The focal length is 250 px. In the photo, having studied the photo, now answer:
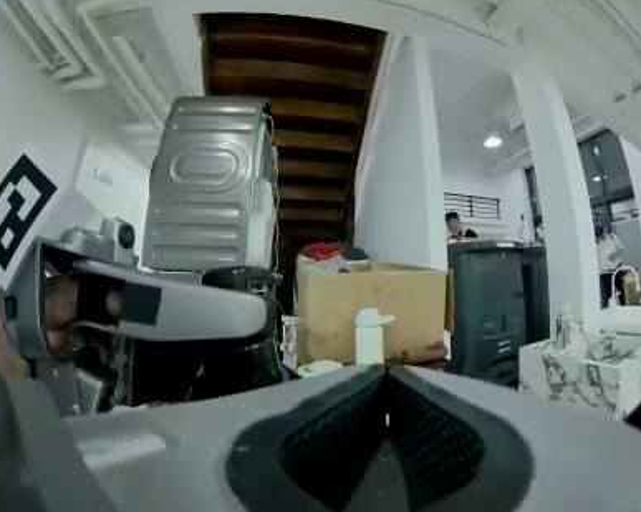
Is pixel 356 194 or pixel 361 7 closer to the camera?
pixel 361 7

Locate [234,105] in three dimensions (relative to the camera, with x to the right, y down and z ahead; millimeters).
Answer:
(-450, -716, 1121)

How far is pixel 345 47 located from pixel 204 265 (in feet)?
5.35

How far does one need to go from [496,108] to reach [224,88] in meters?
5.48

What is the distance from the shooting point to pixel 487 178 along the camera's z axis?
19.783 feet

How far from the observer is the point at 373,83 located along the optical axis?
1.61m

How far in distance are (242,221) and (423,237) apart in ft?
2.75

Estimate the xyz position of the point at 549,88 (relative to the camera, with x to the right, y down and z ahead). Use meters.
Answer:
(1.446, -1.130, 1.001)

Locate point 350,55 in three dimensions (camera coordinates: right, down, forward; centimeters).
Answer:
(14.0, -142.6, 148.6)

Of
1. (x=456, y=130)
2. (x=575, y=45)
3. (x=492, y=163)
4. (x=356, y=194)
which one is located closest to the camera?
(x=575, y=45)

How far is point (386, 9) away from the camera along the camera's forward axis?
1042mm

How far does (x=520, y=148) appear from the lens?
5.20 metres

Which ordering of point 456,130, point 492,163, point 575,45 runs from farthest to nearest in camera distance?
1. point 492,163
2. point 456,130
3. point 575,45

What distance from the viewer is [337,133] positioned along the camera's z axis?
2045mm

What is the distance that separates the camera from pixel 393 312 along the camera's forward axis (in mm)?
831

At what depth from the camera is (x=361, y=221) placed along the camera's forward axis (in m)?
2.50

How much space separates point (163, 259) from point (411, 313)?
102.7 centimetres

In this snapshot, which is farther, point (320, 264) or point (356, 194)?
point (356, 194)

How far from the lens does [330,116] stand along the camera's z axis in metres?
1.83

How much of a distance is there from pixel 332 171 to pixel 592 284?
2.19 meters

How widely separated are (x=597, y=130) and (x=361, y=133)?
6.36 m

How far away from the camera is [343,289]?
2.695 ft

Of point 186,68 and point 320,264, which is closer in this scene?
point 320,264
